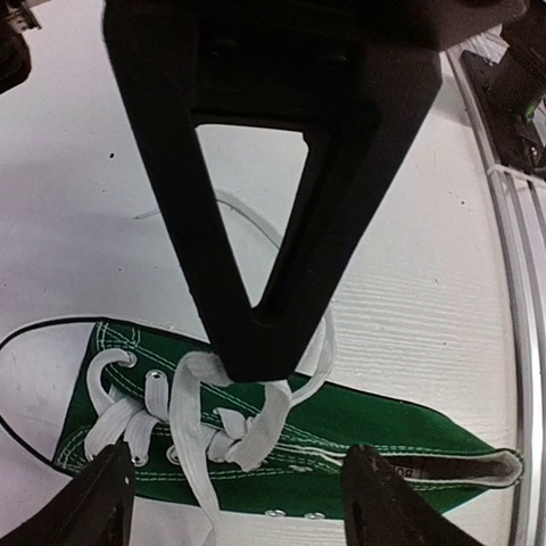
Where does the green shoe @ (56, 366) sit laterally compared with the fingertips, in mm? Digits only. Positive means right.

-86

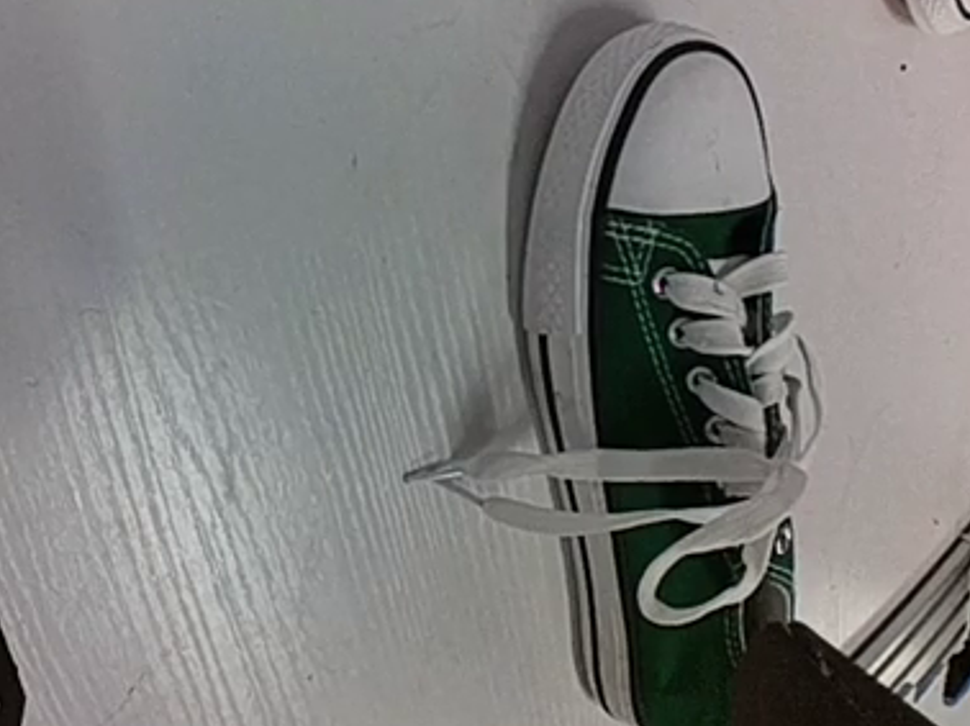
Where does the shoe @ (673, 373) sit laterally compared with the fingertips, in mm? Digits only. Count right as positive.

86

